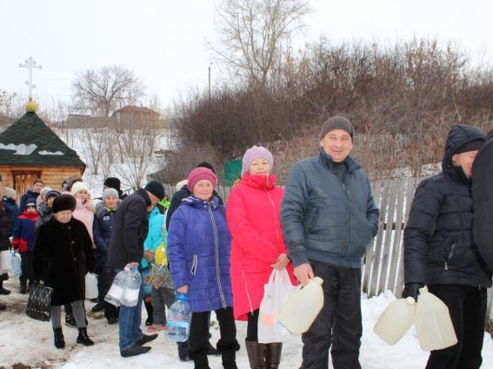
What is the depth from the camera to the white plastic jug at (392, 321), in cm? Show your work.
Edge pixels: (413, 298), (381, 339)
True span parallel to the image plane ≈ 33.0 cm
Apparent span = √((413 − 381)² + (339 − 298)²) = 52 px
Focal length ≈ 430 px
Depth = focal length × true span / apparent span = 430 × 33.0 / 52 = 272.9 cm
